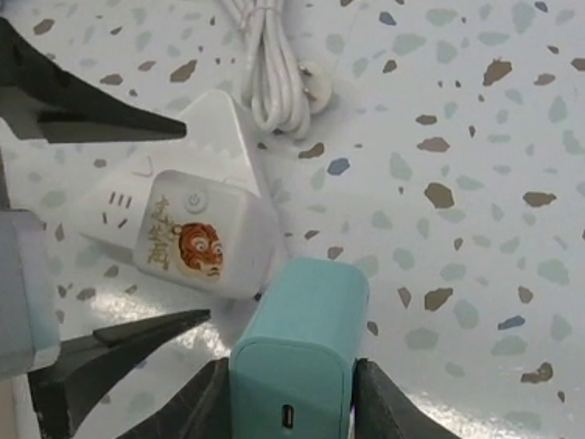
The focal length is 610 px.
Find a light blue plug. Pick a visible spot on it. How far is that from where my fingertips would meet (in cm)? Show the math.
Where the fingertips would meet: at (292, 375), depth ≈ 14.9 cm
Light blue plug: at (294, 355), depth ≈ 12.8 cm
Ahead = object depth - fingertip depth = 12.8 - 14.9 = -2.1 cm
Right of the fingertips ≈ 0.1 cm
Down from the fingertips ≈ -0.7 cm
Straight-line distance = sqrt(ahead^2 + right^2 + down^2) = sqrt((-2.1)^2 + 0.1^2 + (-0.7)^2) = 2.2 cm
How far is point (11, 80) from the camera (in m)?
0.194
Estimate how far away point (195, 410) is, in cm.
10.9
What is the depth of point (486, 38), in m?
0.432
